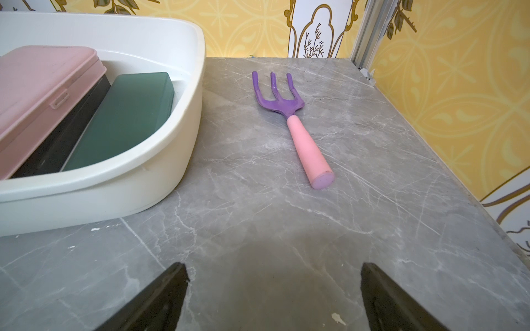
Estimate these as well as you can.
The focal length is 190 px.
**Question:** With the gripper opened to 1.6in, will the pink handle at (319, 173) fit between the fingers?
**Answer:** yes

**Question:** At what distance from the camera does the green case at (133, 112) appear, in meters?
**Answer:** Roughly 0.217m.

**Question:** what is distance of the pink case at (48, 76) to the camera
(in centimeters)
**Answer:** 19.7cm from the camera.

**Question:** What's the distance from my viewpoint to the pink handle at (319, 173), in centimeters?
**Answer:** Depth: 19.1cm.

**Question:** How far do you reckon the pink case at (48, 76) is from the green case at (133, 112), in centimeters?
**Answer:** About 8.3cm apart.

